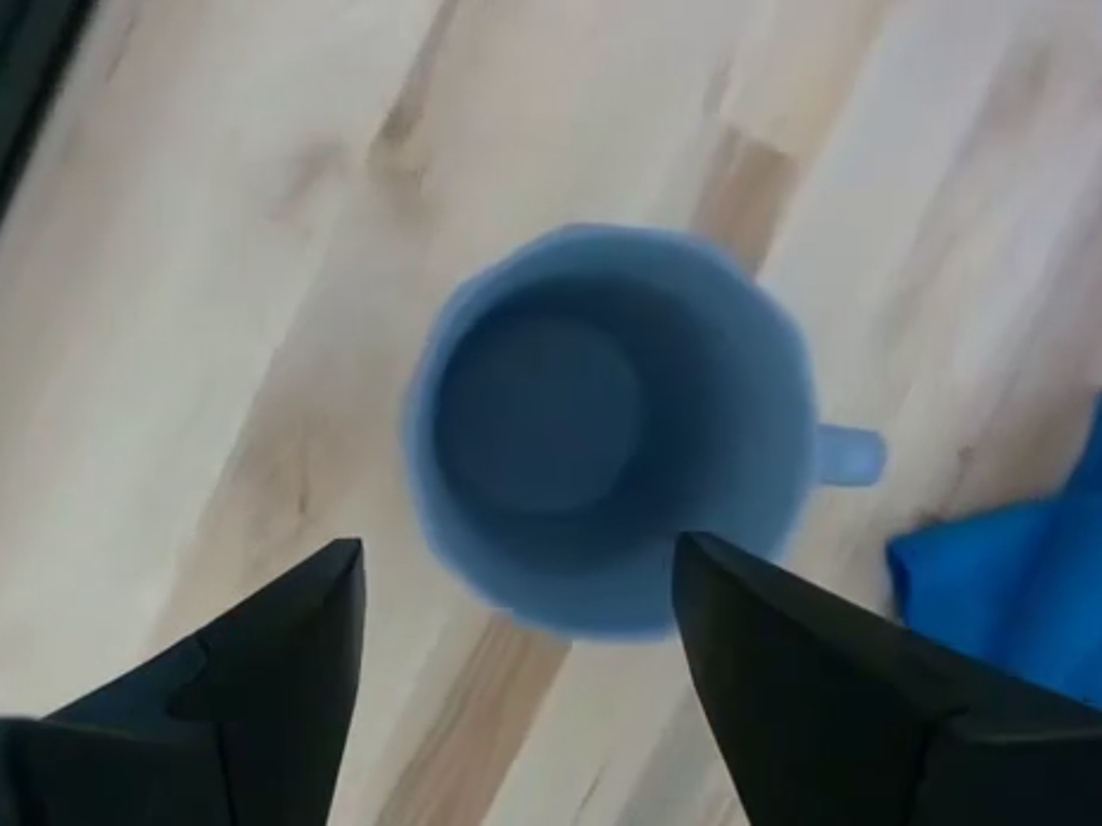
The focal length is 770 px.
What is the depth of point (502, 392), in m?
0.253
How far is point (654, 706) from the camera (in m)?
0.269
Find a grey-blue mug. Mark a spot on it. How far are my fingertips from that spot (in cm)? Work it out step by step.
Where the fingertips would meet: pixel (516, 569), depth ≈ 11.0 cm
Grey-blue mug: pixel (613, 428), depth ≈ 25.6 cm
Ahead = object depth − fingertip depth = 25.6 − 11.0 = 14.6 cm
Right of the fingertips ≈ 4.6 cm
Down from the fingertips ≈ -2.1 cm
Distance = √(ahead² + right² + down²) = √(14.6² + 4.6² + (-2.1)²) = 15.5 cm
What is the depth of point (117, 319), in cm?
24.9
